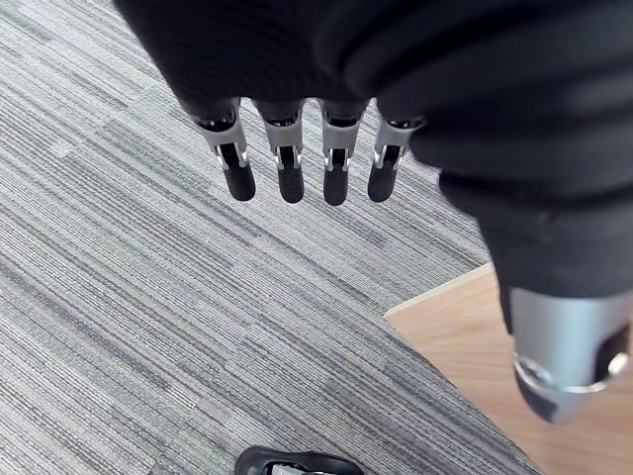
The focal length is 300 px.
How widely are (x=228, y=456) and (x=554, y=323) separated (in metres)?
0.50

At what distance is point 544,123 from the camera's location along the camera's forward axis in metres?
0.04

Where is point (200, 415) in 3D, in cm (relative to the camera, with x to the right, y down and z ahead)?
(-18.3, 24.6, 44.1)

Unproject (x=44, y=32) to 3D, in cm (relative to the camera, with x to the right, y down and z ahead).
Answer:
(-61.4, -46.8, 64.0)

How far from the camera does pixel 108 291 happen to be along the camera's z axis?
0.47 meters

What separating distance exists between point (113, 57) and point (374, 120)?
1.934ft

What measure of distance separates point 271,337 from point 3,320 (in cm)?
38.9

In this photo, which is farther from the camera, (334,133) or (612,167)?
(334,133)

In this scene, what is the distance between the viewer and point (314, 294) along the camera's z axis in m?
0.54

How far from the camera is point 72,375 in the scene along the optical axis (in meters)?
0.43

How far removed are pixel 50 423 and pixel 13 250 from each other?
0.886 ft

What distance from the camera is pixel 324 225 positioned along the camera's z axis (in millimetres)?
590

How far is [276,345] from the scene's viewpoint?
49.3 cm

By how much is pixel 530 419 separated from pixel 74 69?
1.00 meters

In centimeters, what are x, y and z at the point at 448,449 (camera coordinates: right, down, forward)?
(19.7, 32.5, 48.1)

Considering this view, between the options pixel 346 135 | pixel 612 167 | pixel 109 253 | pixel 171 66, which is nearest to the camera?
pixel 612 167

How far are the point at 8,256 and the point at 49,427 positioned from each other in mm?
267

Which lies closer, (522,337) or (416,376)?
(522,337)

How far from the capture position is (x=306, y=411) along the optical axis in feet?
1.53

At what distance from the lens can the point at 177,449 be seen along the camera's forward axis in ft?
1.38

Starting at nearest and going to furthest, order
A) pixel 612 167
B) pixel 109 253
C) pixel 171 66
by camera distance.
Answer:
pixel 612 167 < pixel 171 66 < pixel 109 253

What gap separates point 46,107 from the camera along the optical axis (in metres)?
0.57

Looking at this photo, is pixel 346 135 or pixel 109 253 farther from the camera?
pixel 109 253
